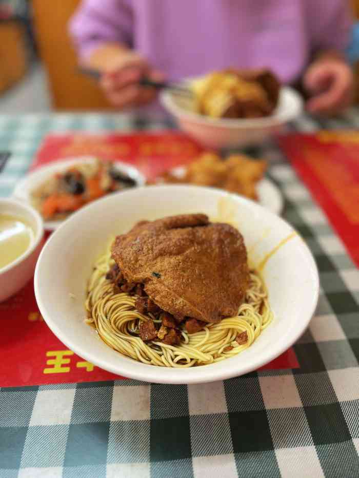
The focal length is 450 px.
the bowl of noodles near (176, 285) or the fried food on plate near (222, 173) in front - the bowl of noodles
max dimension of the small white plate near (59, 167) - 0.140 m
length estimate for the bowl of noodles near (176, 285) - 0.222 m
